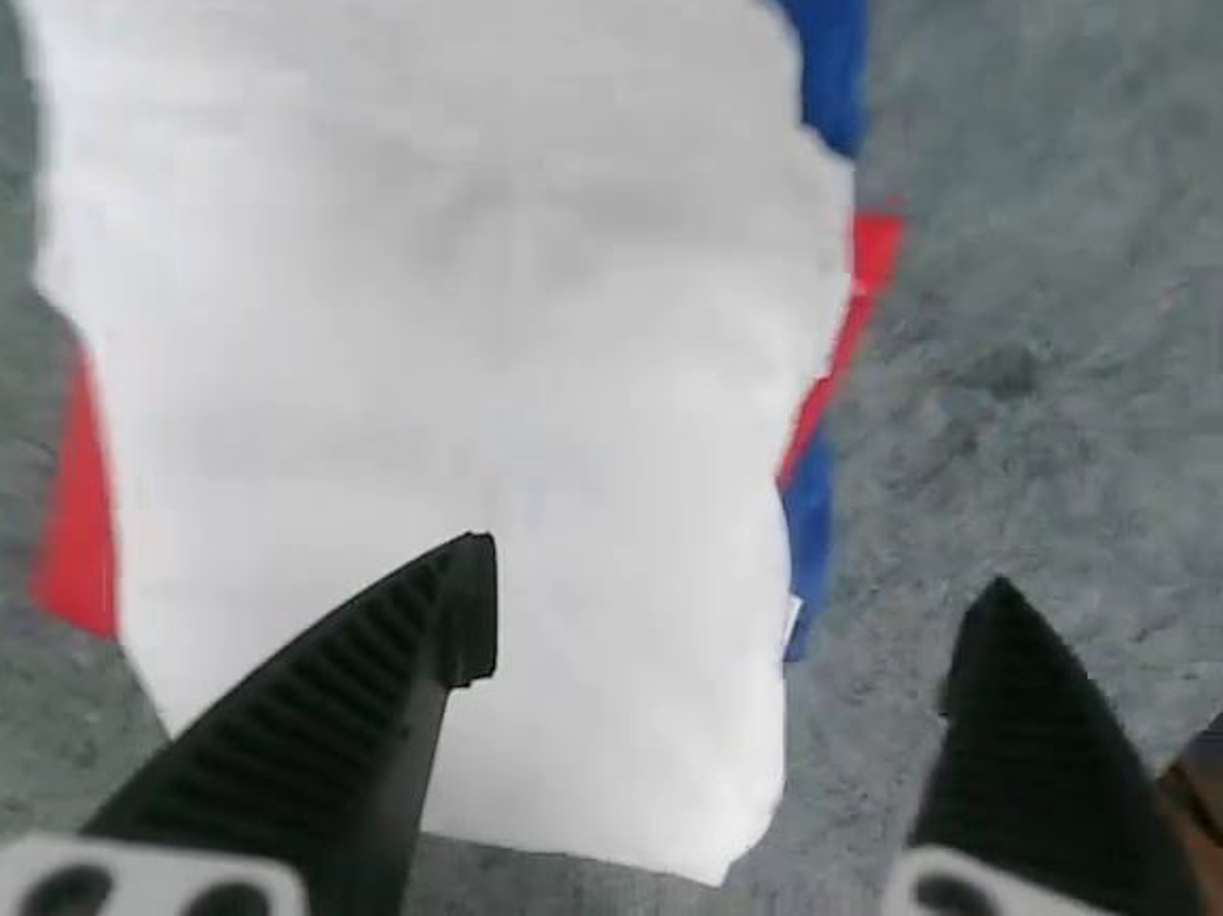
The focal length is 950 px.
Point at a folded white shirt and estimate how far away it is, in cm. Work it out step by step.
Position in the image: (443, 345)
Opposite edges: (94, 392), (826, 392)
Span in pixels = 826 - 94 = 732 px
True span ≈ 14.7 cm
Distance = focal length · true span / span in pixels = 950 · 14.7 / 732 = 19.1 cm
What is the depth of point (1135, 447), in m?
0.23
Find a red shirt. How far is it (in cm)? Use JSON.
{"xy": [72, 513], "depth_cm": 21.3}
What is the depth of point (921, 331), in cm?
22.1
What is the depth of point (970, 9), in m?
0.20
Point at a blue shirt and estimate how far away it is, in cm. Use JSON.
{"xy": [811, 30], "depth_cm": 19.7}
